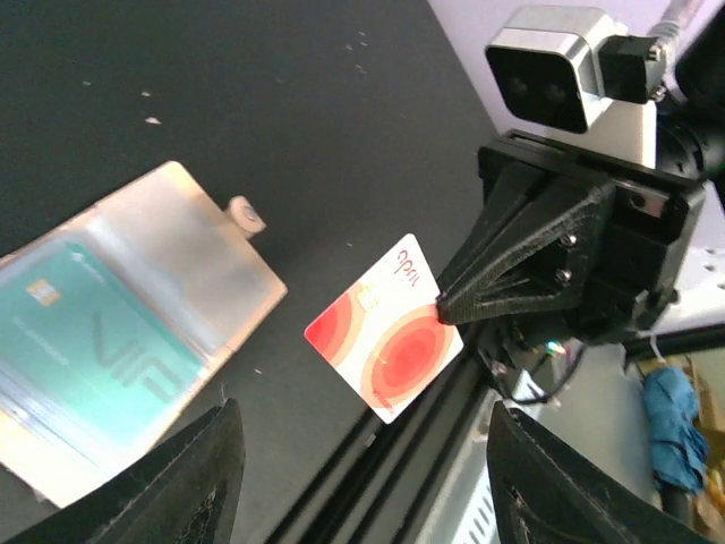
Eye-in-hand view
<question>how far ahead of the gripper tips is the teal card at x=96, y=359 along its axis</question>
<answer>Roughly 8.9 cm.</answer>
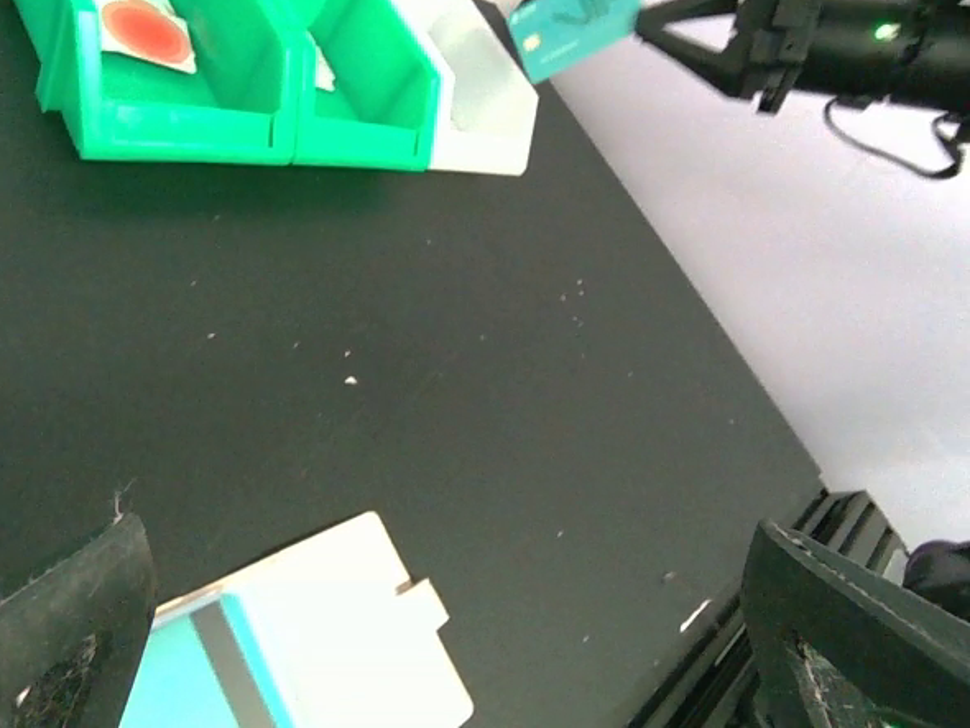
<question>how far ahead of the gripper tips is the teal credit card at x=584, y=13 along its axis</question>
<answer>Roughly 39.8 cm.</answer>
